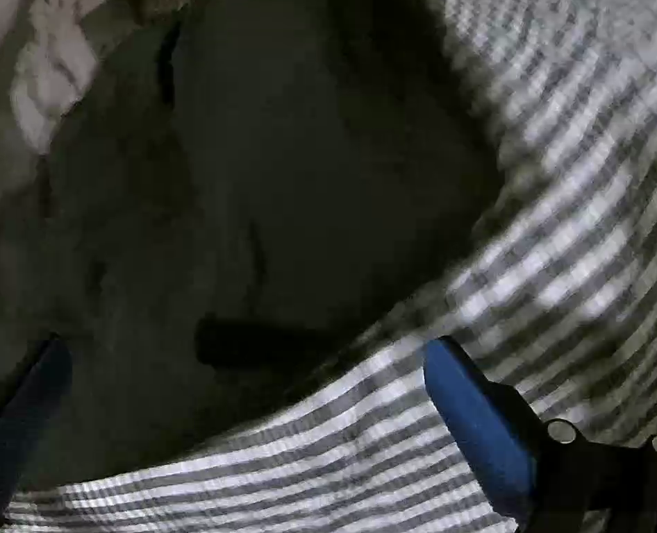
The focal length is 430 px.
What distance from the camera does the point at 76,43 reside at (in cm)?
52.1

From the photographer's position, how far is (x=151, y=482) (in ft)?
0.996

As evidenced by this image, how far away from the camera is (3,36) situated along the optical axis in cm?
89.2

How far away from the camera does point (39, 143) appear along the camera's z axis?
53.2 cm

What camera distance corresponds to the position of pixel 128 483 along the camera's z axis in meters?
0.312

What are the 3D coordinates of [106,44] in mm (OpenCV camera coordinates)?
(-324, -333, 523)

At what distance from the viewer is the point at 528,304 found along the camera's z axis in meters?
0.216

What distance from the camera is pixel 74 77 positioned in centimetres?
53.2

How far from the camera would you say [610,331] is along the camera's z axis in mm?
186

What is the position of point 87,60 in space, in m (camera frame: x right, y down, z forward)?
(-0.358, -0.313, 0.528)

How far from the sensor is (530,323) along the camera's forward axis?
0.213 meters
